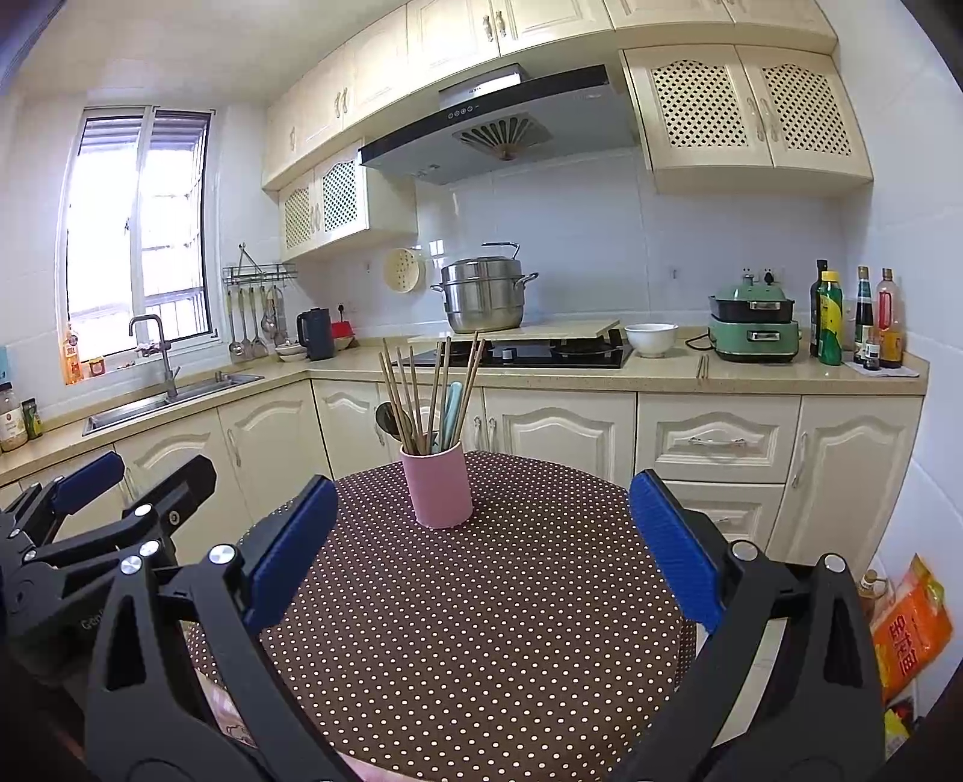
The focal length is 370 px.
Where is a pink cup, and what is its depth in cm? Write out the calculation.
Location: (439, 489)
Endpoints: (409, 491), (468, 481)
Span in the image = sqrt((468 - 409)^2 + (491 - 481)^2) = 60 px
True span: about 7.7 cm
Distance = focal length * true span / span in the image = 370 * 7.7 / 60 = 47.5 cm
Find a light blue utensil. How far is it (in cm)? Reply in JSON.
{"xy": [452, 403], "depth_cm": 50.0}
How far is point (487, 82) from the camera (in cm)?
96.4
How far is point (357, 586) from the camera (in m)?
0.344
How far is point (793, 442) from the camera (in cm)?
61.7
